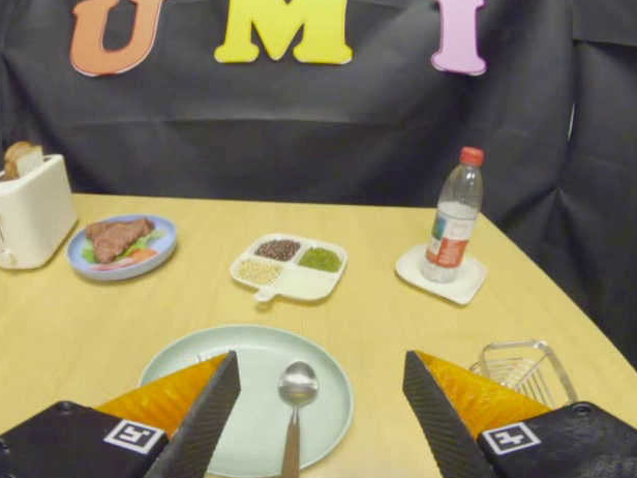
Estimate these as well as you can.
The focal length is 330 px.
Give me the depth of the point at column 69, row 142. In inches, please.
Depth: 27.6 inches.
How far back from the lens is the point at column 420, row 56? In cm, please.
Approximately 71.2 centimeters.
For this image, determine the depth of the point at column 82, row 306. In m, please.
Approximately 0.355 meters.
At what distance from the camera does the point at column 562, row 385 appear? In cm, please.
Depth: 26.5 centimeters.
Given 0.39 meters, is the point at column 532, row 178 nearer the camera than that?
No
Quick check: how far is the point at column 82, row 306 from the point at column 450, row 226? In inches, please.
approx 20.6 inches
